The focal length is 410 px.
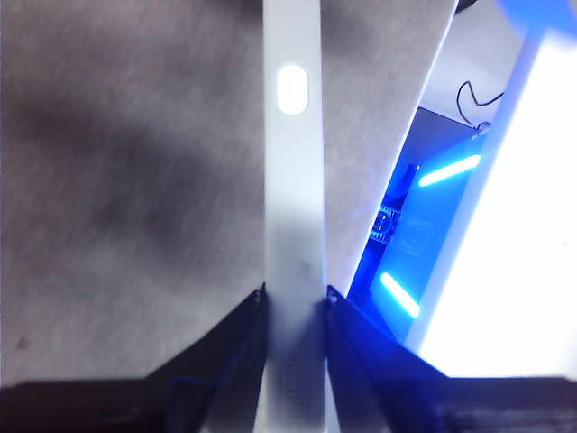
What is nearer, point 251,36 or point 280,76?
point 280,76

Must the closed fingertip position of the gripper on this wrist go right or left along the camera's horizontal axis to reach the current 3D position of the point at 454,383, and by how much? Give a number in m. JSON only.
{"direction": "right", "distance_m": 0.022}

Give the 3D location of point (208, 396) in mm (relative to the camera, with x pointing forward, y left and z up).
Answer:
(72, 15, -31)

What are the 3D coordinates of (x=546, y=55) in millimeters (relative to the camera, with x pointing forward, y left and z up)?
(232, -142, 91)

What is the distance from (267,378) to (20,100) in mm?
199

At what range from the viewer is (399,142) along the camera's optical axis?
228 millimetres

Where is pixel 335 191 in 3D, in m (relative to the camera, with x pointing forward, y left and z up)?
(0.226, -0.023, 0.014)

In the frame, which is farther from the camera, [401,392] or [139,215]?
[139,215]

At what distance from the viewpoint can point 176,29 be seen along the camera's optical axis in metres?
0.22

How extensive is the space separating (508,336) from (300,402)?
0.566 ft

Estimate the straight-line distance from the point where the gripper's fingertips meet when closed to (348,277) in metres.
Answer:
0.10

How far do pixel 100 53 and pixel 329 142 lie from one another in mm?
130

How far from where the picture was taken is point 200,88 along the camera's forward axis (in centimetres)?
22.0

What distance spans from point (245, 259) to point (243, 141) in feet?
0.21

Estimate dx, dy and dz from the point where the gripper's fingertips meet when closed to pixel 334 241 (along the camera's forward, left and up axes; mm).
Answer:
(94, -22, 13)

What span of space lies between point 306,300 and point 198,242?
120 millimetres

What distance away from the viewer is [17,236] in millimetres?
216

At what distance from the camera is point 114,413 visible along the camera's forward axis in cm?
5.2

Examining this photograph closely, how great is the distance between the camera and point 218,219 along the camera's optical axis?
0.22 m

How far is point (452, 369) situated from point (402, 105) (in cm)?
15.2

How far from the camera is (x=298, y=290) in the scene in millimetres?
116

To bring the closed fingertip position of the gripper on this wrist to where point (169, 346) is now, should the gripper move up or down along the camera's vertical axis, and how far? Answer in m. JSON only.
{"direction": "down", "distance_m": 0.044}

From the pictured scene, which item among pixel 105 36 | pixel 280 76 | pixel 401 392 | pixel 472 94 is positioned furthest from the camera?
pixel 472 94

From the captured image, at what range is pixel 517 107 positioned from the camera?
0.23 meters

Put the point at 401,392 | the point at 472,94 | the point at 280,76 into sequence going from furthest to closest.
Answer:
the point at 472,94
the point at 280,76
the point at 401,392

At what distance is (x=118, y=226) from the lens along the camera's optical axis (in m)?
0.22

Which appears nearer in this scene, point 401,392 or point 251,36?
point 401,392
